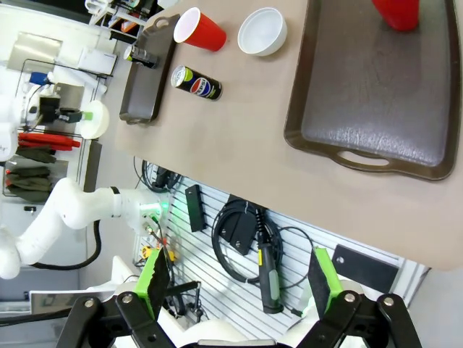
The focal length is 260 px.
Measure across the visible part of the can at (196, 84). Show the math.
Real size ≈ 4.9 cm
Opposite edges: (193, 94), (200, 73)
Size in pixels = √((200 - 193)² + (94 - 73)²) = 22 px
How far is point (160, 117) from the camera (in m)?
0.778
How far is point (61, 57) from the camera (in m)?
2.892
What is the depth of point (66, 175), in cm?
361.6
